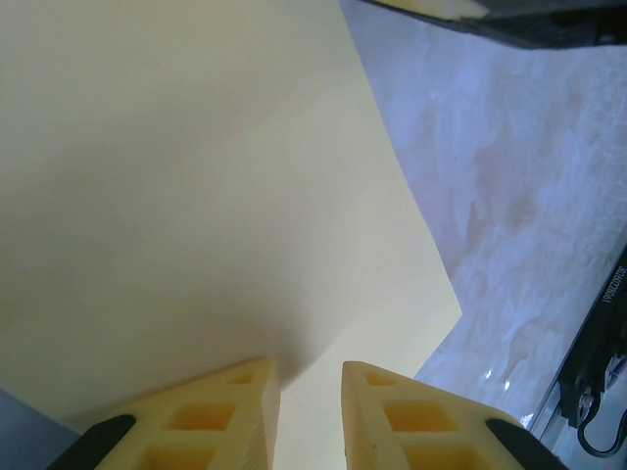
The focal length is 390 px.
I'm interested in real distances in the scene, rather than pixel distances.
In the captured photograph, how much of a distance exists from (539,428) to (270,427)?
0.855ft

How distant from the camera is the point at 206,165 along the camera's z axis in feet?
0.24

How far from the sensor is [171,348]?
75mm

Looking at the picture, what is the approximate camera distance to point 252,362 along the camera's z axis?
0.09m

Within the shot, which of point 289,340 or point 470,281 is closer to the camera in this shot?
point 289,340

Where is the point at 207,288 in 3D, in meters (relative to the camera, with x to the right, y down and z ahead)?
(-0.020, 0.010, 0.077)

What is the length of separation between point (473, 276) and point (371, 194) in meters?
0.07

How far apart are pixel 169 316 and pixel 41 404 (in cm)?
2.4

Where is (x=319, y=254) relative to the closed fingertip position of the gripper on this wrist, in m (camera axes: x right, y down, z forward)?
(0.002, -0.030, 0.003)

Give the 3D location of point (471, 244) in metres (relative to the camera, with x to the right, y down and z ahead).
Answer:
(0.063, 0.002, 0.147)

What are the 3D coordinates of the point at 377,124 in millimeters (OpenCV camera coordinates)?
(19, -30, 102)

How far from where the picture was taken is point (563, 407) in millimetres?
287

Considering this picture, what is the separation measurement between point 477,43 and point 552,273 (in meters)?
0.15

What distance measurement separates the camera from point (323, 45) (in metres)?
0.09

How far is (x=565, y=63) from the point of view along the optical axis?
173mm

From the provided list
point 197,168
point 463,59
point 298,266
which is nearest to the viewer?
point 197,168

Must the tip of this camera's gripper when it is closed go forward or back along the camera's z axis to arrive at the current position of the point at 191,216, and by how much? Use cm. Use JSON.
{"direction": "back", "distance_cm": 2.1}

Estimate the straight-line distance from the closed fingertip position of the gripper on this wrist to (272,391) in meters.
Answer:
0.01

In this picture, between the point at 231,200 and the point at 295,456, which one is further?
the point at 295,456

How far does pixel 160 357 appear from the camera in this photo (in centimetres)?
7.4

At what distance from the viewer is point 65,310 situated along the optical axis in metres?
0.06

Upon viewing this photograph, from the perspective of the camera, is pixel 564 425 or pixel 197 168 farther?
pixel 564 425

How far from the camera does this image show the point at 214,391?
74mm

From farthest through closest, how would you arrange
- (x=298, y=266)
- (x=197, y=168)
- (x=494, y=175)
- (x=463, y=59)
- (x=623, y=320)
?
1. (x=623, y=320)
2. (x=494, y=175)
3. (x=463, y=59)
4. (x=298, y=266)
5. (x=197, y=168)

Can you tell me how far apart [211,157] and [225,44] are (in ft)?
0.07

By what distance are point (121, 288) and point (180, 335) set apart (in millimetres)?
15

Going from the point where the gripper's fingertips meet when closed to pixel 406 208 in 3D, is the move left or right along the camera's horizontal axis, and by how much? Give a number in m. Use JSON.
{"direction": "right", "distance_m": 0.029}
